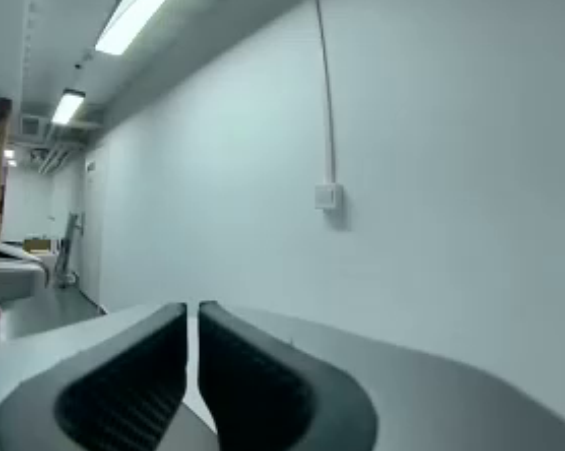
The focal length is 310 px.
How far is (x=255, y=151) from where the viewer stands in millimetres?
1365

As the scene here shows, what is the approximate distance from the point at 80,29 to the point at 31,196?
3849 millimetres

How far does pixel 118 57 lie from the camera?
2057mm

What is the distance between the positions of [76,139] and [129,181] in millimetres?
1922

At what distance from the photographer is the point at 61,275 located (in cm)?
364.6

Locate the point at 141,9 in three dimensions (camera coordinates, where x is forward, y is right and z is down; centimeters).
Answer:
(107.4, -60.6, -98.7)

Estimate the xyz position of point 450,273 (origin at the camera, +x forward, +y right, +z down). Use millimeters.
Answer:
(847, 452, 138)

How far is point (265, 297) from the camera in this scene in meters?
1.324

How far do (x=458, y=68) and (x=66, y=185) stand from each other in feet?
16.379

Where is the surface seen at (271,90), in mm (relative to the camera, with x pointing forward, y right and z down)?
(1278, -29, -586)

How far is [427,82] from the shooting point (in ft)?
2.780

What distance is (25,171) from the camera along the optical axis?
154.90 inches

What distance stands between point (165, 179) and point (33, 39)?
1.603 metres

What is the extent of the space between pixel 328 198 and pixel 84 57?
2.401 meters

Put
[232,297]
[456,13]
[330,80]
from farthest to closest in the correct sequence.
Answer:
[232,297]
[330,80]
[456,13]

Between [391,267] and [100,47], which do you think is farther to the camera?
[100,47]

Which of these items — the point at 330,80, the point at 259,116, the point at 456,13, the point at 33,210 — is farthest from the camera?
the point at 33,210

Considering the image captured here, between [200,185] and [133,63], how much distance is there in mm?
1510

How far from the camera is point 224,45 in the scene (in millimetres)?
1506

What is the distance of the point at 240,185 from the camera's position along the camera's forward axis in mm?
1435

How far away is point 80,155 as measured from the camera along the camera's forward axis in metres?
3.705

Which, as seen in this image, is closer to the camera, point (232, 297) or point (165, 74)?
point (232, 297)
